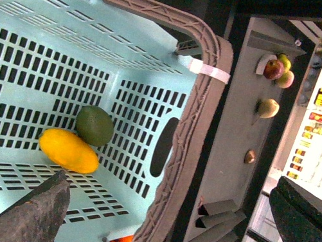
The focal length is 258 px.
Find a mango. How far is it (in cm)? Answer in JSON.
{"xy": [69, 151], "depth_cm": 42.1}
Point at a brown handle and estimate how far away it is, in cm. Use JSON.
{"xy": [183, 147], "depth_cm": 21.3}
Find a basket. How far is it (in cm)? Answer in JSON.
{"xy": [9, 50], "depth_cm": 36.1}
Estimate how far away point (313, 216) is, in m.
0.080
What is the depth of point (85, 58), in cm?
44.0
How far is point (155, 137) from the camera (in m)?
0.442
